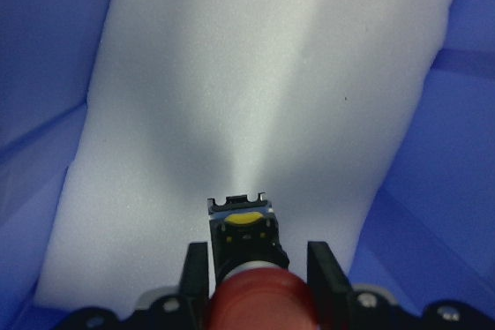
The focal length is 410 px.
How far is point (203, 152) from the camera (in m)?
0.223
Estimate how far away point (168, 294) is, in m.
0.117
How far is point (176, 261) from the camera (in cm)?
23.5
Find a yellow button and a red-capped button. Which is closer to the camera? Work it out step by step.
Yellow button: pixel (247, 219), depth ≈ 17.2 cm
Red-capped button: pixel (261, 298), depth ≈ 13.2 cm
Compare the depths: 13.2 < 17.2
Closer to the camera: red-capped button
